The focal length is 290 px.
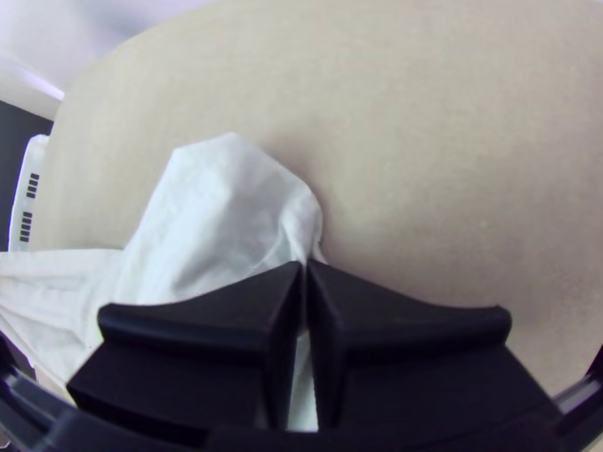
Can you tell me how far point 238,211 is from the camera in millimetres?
122

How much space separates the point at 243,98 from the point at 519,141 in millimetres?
145

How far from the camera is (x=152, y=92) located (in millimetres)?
200

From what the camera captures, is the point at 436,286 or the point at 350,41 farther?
the point at 350,41

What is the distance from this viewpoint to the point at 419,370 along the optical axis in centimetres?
3.8

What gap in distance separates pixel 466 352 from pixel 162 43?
0.304m

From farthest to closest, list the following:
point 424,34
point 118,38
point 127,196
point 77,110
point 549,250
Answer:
point 118,38, point 77,110, point 127,196, point 424,34, point 549,250

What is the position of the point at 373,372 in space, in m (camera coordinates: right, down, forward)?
(0.011, 0.023, 0.039)

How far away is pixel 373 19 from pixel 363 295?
0.462ft

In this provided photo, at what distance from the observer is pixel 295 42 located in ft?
0.463

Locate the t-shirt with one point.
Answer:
(197, 227)

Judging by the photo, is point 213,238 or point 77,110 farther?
point 77,110

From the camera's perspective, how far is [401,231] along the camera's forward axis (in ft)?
0.359

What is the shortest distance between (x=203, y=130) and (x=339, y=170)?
3.64 inches

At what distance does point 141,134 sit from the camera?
0.197m

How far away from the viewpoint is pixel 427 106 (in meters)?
0.108

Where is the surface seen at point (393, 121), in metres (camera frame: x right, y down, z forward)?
(0.040, -0.044, 0.114)

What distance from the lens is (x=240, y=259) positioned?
128mm
